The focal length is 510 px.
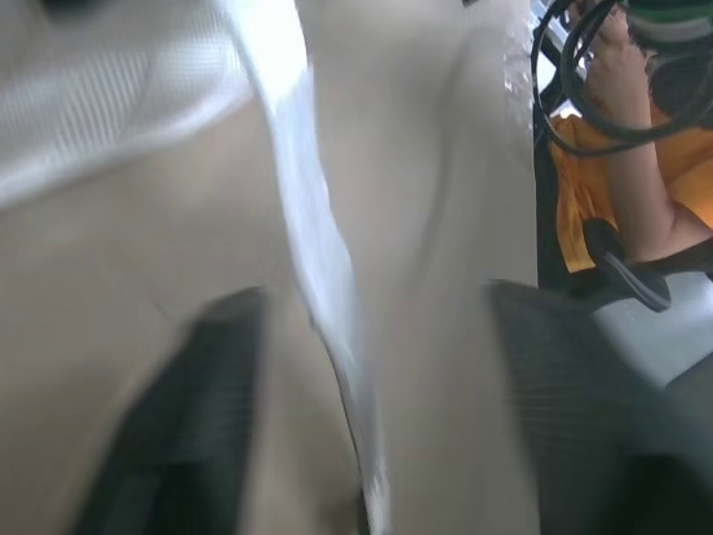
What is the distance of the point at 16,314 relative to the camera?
8.9 centimetres

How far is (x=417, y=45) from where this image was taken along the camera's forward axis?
10.33 inches

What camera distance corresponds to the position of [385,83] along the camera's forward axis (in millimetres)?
220

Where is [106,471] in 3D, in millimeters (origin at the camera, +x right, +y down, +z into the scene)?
(-33, 27, 65)

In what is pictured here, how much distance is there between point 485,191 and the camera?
23.3 centimetres

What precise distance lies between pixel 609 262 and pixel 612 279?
3.4 centimetres

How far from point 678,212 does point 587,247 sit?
15.0cm

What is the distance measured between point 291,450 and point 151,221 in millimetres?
61

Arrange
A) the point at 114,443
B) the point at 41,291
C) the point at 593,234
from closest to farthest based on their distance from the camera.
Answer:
the point at 114,443, the point at 41,291, the point at 593,234

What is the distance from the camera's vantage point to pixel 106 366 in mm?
93

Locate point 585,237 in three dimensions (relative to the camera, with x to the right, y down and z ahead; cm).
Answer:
(40.6, -5.4, 91.5)

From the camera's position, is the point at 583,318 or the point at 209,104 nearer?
the point at 583,318

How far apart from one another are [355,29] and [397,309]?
141 millimetres

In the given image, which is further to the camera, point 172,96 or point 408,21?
point 408,21

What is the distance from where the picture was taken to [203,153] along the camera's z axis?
0.14 meters

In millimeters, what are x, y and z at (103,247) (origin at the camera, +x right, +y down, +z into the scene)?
(-54, -4, 107)

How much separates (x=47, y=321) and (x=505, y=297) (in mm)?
85

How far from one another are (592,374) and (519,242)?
167 mm

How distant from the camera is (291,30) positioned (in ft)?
0.28

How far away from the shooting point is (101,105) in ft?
0.39

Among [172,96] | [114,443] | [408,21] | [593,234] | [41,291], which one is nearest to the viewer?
[114,443]

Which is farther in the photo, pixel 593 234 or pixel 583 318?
pixel 593 234

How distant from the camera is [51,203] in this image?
10.4cm
